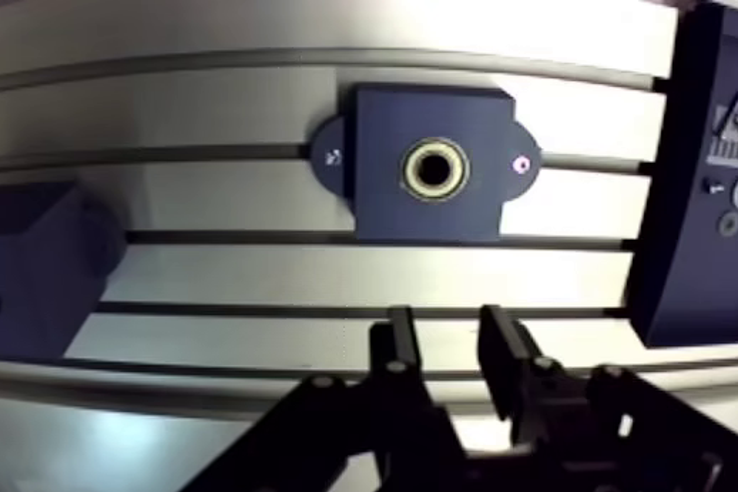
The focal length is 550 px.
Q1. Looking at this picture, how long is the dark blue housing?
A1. 12.0 centimeters

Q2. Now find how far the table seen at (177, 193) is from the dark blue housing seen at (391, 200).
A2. 11.8 centimeters

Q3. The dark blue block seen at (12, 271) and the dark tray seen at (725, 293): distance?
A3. 43.4 centimeters

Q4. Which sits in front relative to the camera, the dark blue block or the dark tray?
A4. the dark blue block

